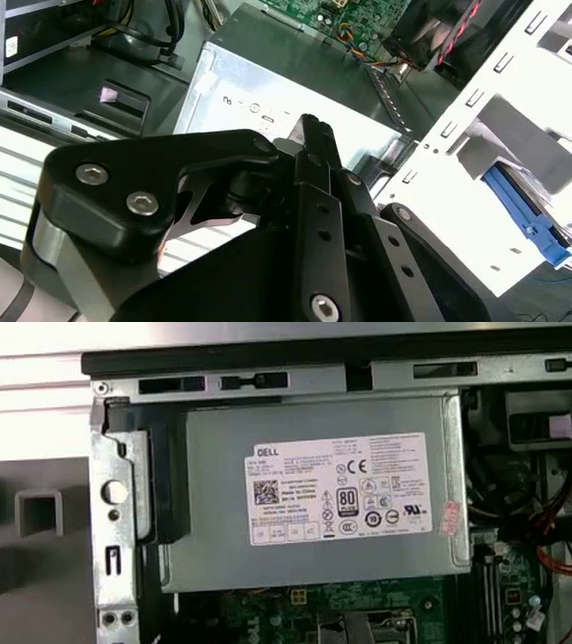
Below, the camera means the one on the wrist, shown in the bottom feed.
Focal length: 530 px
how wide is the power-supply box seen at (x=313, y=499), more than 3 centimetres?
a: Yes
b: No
a
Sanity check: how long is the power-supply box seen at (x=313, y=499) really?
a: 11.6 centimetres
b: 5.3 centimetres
a
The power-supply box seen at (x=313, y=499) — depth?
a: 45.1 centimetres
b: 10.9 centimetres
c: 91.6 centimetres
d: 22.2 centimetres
d
